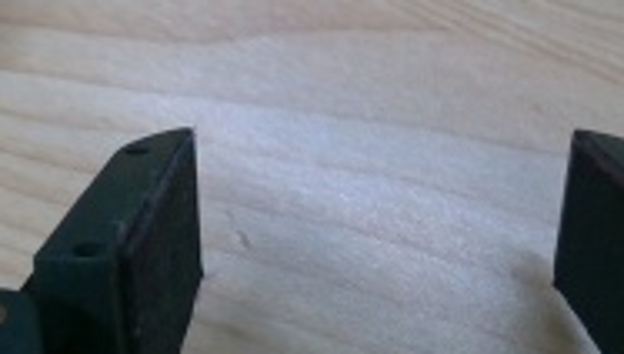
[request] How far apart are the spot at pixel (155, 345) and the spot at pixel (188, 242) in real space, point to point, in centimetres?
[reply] 1.9 cm.
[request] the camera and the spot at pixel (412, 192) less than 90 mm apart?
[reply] Nope.
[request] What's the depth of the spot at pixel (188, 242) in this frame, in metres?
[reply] 0.092 m.
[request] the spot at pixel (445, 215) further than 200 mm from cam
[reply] Nope.
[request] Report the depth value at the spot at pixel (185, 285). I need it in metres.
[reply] 0.092 m.
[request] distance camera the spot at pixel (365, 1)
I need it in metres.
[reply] 0.142 m.
